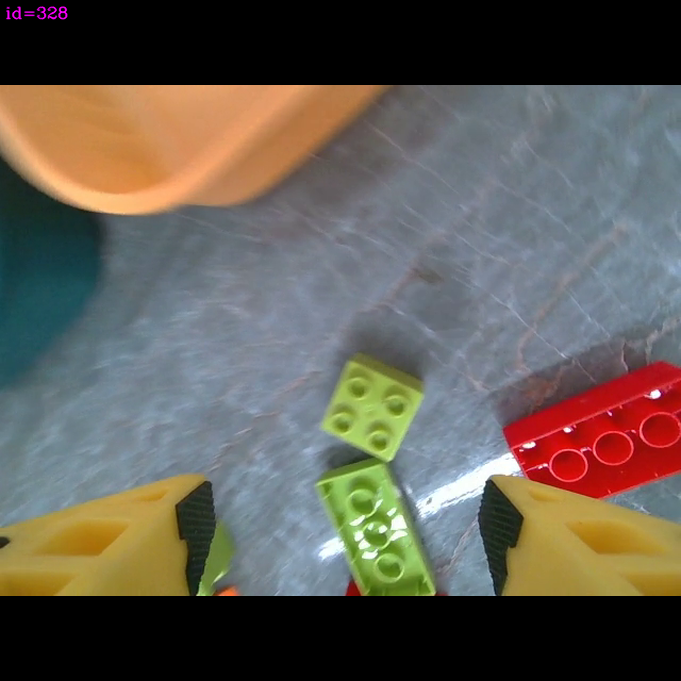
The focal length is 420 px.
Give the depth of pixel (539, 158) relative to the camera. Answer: 15.5 cm
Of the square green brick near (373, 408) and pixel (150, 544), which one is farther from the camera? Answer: the square green brick near (373, 408)
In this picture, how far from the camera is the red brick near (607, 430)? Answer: 14.3 cm
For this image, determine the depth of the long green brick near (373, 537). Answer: 18.3 cm
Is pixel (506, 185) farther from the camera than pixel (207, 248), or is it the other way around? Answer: pixel (207, 248)
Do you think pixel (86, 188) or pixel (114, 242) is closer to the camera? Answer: pixel (86, 188)
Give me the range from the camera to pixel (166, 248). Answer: 19.3 cm
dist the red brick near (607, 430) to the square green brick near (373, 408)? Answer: 8.3 cm
